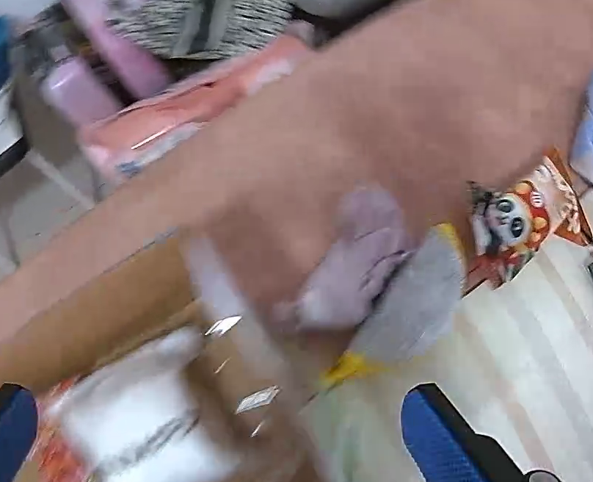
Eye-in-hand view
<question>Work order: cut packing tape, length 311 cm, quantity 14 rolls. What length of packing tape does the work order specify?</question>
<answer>311 cm.</answer>
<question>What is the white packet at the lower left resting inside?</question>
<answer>An open cardboard box.</answer>
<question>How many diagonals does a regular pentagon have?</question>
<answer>Five diagonals.</answer>
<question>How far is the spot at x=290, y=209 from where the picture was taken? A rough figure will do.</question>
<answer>Approximately 362 millimeters</answer>
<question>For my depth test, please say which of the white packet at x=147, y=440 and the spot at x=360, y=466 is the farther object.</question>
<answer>The spot at x=360, y=466</answer>
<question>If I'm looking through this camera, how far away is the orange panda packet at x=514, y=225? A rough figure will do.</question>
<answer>Approximately 308 millimeters</answer>
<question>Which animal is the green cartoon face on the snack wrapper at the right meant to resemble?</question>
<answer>The face is black and white, not green; it resembles a panda.</answer>
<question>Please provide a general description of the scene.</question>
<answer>The view shows a pale striped surface with an open box at the lower left, a grey item with yellow ends near the centre and a colourful wrapper at the right. A blurred, skin-toned shape stretches diagonally across the image, and pink items and a black-and-white patterned fabric appear in the background. Blue and black gripper parts are visible along the lower edge.</answer>
